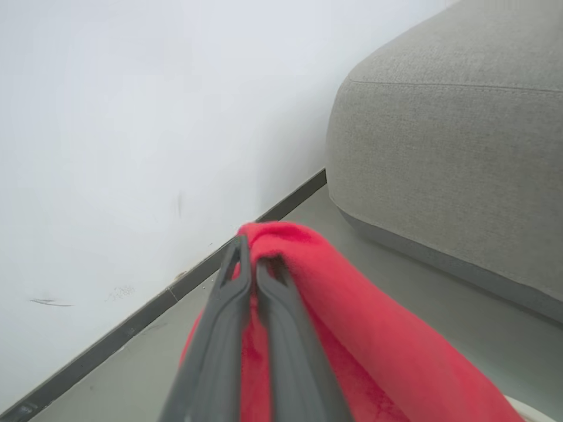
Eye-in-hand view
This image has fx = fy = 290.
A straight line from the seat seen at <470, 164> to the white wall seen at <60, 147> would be fifty-five centimetres long.
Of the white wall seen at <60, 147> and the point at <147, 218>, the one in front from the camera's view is the white wall seen at <60, 147>.
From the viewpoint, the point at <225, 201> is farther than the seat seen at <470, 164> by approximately twenty-eight centimetres.
